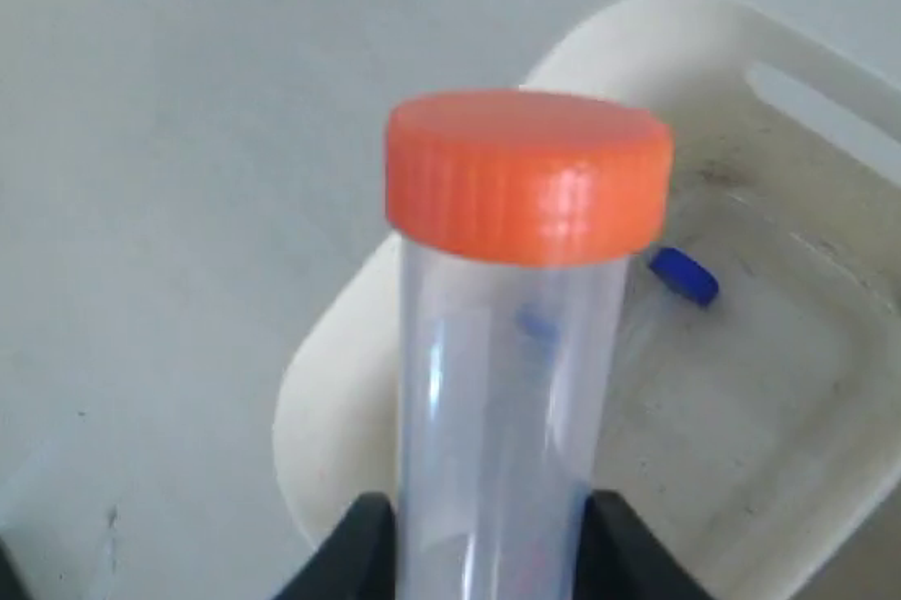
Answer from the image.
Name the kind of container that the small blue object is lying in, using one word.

Tray

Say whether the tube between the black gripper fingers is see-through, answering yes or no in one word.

Yes

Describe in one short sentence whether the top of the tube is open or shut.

The top of the tube is shut with a cap.

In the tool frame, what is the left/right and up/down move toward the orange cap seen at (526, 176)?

right by 0.4 cm, then up by 5.9 cm

